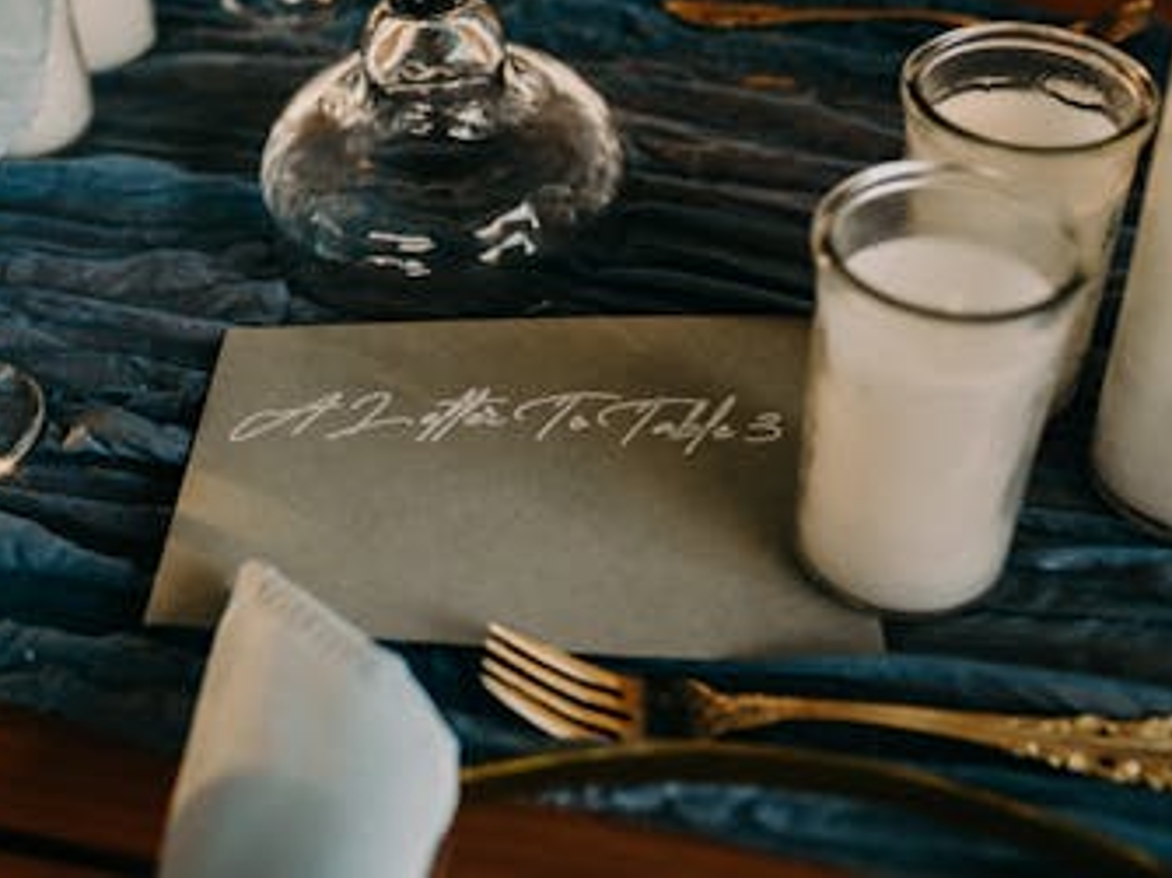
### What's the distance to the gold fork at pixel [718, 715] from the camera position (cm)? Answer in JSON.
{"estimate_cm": 58.2}

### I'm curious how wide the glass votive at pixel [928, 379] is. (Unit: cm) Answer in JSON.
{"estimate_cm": 5.5}

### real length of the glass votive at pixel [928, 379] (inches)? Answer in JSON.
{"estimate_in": 4.1}

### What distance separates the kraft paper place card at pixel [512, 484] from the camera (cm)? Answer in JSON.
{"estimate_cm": 65.4}

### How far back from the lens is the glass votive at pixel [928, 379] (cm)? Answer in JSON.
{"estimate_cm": 56.6}

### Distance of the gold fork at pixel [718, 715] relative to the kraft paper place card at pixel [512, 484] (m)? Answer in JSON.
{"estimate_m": 0.098}

